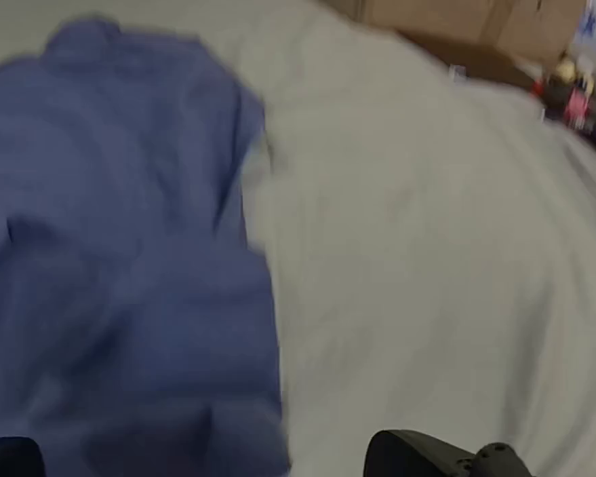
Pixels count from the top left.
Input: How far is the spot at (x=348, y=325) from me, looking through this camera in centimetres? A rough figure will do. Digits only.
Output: 19
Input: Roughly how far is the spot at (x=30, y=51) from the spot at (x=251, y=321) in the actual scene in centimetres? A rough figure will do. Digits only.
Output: 41
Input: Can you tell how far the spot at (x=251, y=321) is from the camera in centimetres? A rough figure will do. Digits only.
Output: 19
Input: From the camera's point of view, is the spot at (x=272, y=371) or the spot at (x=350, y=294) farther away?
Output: spot at (x=350, y=294)
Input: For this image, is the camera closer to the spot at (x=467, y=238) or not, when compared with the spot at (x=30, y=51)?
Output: Yes
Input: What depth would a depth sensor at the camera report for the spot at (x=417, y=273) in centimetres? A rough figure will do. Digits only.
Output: 23
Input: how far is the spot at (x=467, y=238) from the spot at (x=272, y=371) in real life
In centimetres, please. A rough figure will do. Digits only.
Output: 17
